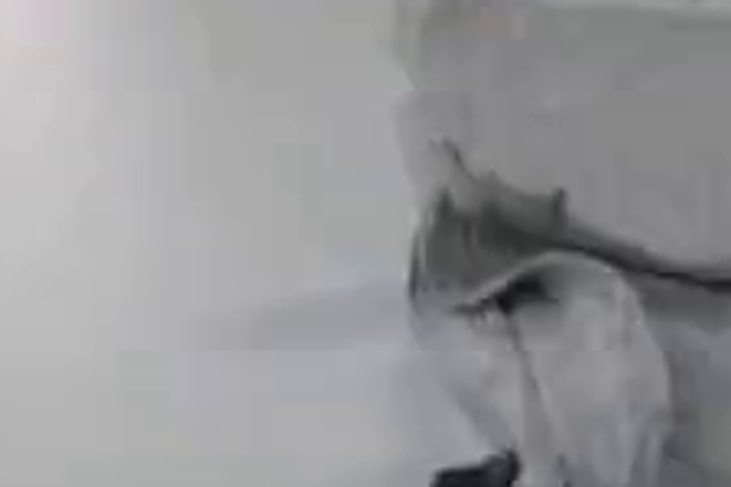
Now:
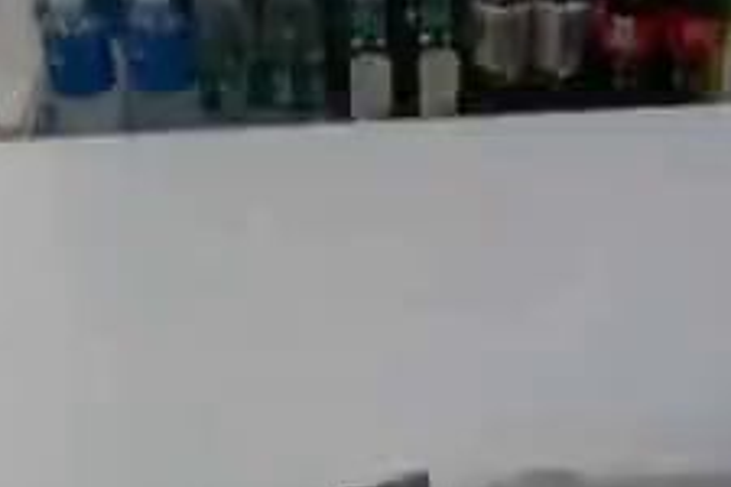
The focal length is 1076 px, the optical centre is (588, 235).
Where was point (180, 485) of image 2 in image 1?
[29, 95]
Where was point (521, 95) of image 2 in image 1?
hidden
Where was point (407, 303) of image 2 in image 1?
[243, 41]
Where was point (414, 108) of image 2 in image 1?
hidden
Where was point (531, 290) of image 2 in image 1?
[339, 48]
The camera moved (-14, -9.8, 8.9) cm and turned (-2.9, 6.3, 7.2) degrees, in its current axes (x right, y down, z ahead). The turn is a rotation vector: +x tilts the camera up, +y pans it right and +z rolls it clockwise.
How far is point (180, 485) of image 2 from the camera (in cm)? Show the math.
Match in image 1: (29, 95)
Lens distortion: small
Corrected for the turn = (29, 95) rotated by (2.9, -6.3, -7.2) degrees = (-153, 112)
Disparity in y = 112 - 485 = -373 px
Pixels from centre = 112 - 235 = -123 px
Depth = (focal length * move down - pixels from centre * move ahead) / disparity = (1076 * (-9.8) - (-123) * 8.9) / (-373) = (-10544.8 - (-1094.7)) / (-373) = -9450.1 / (-373) = 25.3 cm
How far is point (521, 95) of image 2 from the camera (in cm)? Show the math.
Match in image 1: hidden, so can't triangulate
Depth: about 123.4 cm
